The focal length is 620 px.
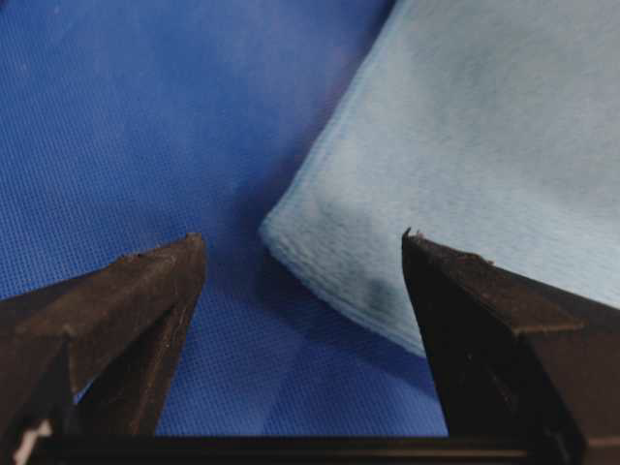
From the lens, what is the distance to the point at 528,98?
0.634 ft

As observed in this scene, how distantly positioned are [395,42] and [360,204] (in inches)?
2.37

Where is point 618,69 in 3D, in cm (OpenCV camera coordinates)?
(10.2, -5.1, 19.5)

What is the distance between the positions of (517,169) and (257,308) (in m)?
0.088

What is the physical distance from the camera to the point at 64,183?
191mm

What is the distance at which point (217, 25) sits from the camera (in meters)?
0.207

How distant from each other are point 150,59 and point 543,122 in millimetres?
128

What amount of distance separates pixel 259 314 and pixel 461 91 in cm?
9.5

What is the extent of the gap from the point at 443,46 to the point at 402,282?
8.1cm

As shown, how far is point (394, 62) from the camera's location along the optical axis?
0.658 feet

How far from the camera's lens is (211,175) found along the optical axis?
0.189 m

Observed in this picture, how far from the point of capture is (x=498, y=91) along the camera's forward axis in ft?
0.639

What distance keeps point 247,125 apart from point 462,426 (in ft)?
0.372

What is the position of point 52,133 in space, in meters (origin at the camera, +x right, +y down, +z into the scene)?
(-0.079, -0.031, 0.197)

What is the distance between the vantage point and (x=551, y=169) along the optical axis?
0.185 m

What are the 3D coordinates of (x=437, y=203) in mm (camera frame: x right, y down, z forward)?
(41, -7, 182)

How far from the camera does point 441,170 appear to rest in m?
0.186

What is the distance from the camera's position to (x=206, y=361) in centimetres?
16.9
